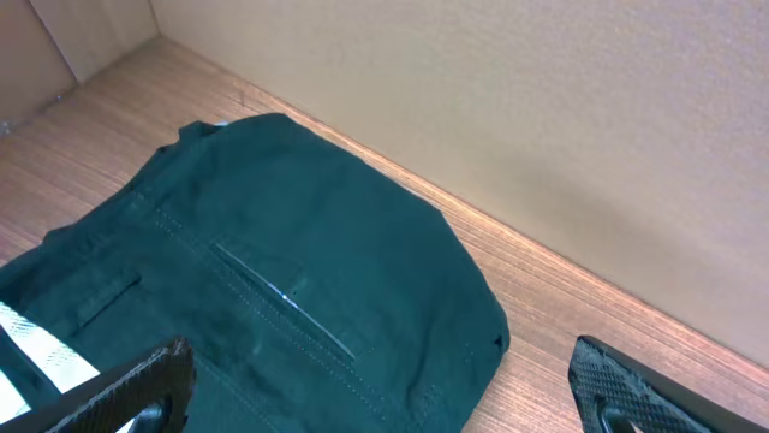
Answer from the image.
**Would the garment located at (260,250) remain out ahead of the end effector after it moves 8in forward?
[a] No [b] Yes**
[a] No

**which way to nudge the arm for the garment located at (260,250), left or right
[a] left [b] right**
[a] left

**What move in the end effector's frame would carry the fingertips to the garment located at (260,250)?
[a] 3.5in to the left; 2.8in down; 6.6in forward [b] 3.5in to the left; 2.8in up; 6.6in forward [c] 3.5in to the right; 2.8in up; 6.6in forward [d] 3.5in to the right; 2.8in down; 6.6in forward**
[a] 3.5in to the left; 2.8in down; 6.6in forward

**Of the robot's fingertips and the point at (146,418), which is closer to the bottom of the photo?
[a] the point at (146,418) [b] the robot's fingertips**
[a] the point at (146,418)

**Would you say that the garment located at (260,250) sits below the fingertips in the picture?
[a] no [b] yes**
[a] no

